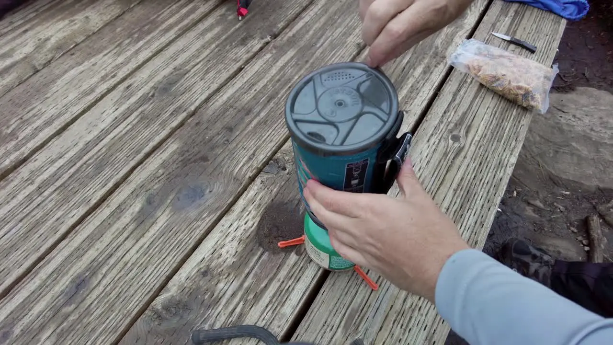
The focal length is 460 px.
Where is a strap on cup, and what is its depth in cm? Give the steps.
Pixel: (391, 156)
Opposite edges: (380, 193), (403, 111)
Size in pixels = √((403 - 380)² + (193 - 111)²) = 85 px
True size ≈ 8.1 cm
Depth = focal length · true size / size in pixels = 460 · 8.1 / 85 = 43.8 cm
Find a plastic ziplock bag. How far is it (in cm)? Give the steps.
Pixel: (506, 73)
Opposite edges: (456, 50), (548, 93)
Size in pixels = √((548 - 456)² + (93 - 50)²) = 102 px
True size ≈ 16.2 cm
Depth = focal length · true size / size in pixels = 460 · 16.2 / 102 = 73.1 cm
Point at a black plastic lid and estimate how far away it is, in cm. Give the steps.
Pixel: (341, 109)
Opposite edges: (285, 120), (396, 97)
Size in pixels = √((396 - 285)² + (120 - 97)²) = 113 px
True size ≈ 10.8 cm
Depth = focal length · true size / size in pixels = 460 · 10.8 / 113 = 44.0 cm
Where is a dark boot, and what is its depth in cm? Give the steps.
Pixel: (527, 261)
Opposite edges: (502, 246), (550, 274)
Size in pixels = √((550 - 502)² + (274 - 246)²) = 56 px
True size ≈ 11.0 cm
Depth = focal length · true size / size in pixels = 460 · 11.0 / 56 = 90.4 cm
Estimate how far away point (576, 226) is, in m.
1.037
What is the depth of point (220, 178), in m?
0.650
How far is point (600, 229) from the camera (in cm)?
101.5
